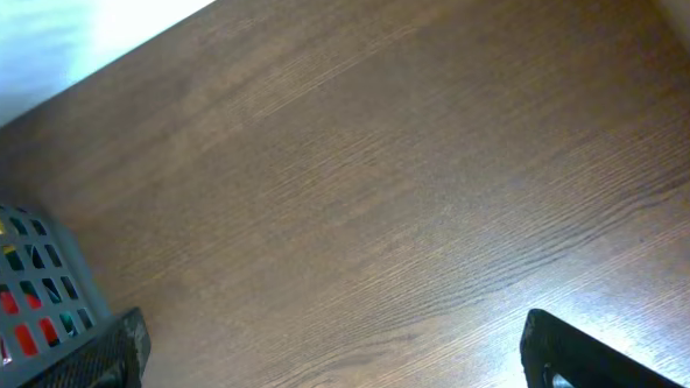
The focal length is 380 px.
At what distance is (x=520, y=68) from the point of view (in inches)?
15.16

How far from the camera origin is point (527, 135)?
1.247ft

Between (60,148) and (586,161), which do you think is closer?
(586,161)

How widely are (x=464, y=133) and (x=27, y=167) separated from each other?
489mm

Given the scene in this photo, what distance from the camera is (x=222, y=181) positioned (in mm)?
402

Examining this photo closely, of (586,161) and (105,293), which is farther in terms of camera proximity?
(105,293)

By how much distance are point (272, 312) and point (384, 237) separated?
0.139 meters

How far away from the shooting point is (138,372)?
0.091 meters

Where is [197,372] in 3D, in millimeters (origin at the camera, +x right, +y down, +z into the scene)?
(-154, 186, 391)

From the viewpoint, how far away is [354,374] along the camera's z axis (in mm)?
378

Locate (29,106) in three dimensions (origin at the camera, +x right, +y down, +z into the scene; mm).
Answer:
(-361, -100, 419)

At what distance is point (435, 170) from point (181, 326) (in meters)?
0.311

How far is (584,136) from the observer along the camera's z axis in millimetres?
376

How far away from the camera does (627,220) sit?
0.368m

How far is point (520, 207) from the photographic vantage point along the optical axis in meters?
0.376

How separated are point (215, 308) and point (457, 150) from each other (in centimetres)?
29.9

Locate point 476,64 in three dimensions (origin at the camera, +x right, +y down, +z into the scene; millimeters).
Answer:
(135, -133, 389)

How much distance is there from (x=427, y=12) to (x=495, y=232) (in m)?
0.239

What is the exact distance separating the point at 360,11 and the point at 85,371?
408mm

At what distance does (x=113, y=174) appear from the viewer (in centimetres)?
41.2

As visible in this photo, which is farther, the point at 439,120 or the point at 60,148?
the point at 60,148
